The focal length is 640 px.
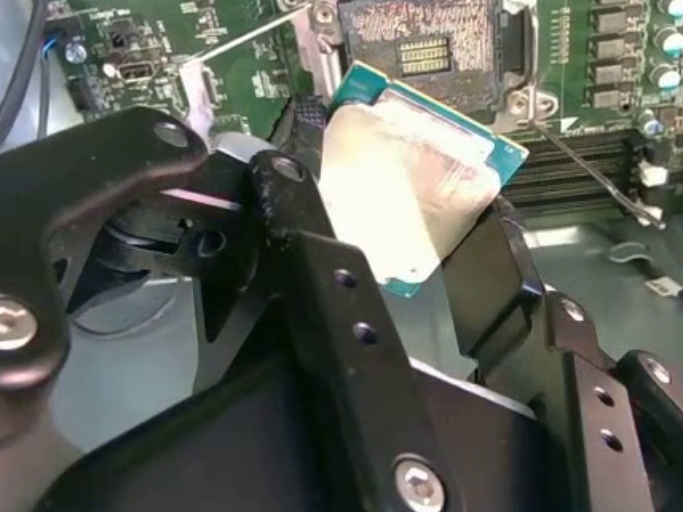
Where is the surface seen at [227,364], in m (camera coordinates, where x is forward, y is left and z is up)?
(0.096, 0.017, -0.016)

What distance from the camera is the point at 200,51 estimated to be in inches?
9.49

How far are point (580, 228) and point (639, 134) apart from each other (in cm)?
5.3

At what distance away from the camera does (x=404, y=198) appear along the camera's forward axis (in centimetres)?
14.3

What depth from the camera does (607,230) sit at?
11.13 inches

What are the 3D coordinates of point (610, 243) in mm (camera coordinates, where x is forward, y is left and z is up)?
(279, -120, 6)

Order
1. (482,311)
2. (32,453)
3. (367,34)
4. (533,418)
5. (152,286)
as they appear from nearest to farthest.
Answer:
(32,453), (533,418), (482,311), (367,34), (152,286)

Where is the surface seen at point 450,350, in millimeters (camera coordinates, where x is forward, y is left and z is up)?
(245, -42, -36)

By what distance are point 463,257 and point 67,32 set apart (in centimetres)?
18.3

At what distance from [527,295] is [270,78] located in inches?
6.31

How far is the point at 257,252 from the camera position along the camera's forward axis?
0.327 ft

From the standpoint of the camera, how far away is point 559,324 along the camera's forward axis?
0.369ft

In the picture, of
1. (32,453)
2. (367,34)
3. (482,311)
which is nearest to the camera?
(32,453)

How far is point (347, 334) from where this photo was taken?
0.252ft

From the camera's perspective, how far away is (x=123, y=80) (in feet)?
0.78

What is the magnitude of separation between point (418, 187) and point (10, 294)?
0.307ft

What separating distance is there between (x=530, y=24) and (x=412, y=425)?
197 mm

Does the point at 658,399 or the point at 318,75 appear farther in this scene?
the point at 318,75

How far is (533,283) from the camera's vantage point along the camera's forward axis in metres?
0.12

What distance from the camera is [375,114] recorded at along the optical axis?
13.1 centimetres

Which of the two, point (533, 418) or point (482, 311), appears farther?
point (482, 311)

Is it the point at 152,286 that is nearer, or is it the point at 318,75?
the point at 318,75
